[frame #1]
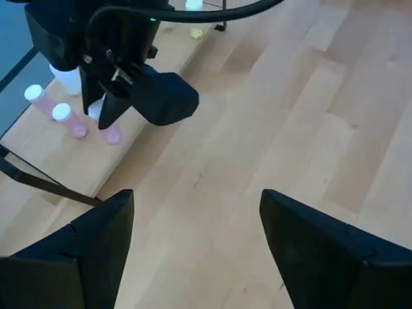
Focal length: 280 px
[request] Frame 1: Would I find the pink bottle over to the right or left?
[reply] left
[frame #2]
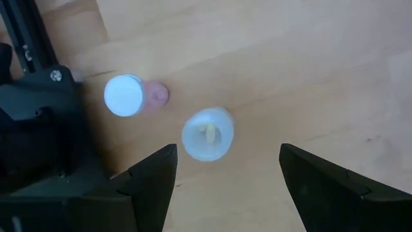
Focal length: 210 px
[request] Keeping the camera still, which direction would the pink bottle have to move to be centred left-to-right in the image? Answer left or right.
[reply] right
